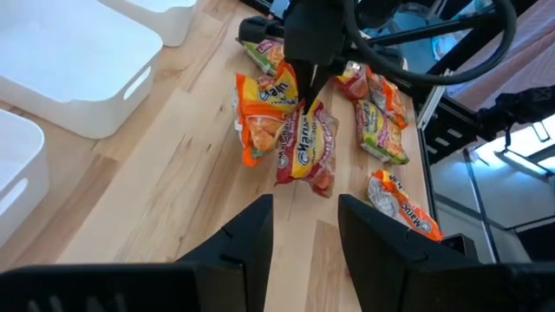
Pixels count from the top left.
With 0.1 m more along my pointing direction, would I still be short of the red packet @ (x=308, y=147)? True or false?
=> true
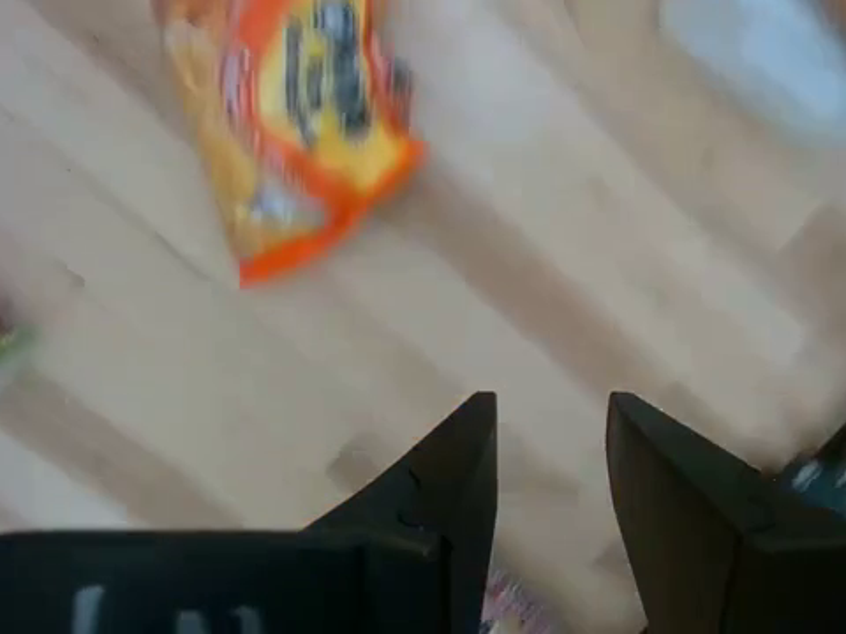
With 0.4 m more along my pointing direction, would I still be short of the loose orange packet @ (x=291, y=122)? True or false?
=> false
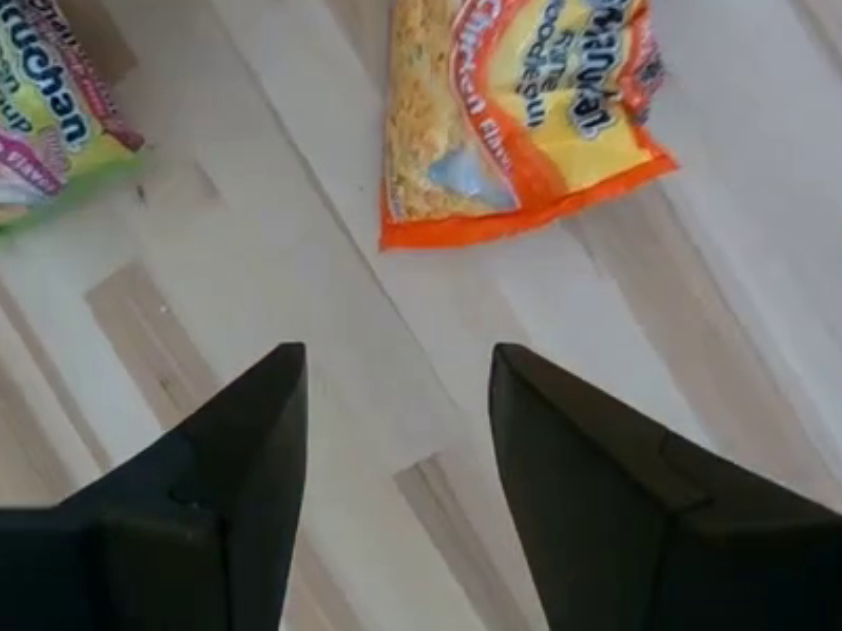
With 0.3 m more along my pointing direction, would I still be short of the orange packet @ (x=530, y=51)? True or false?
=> false
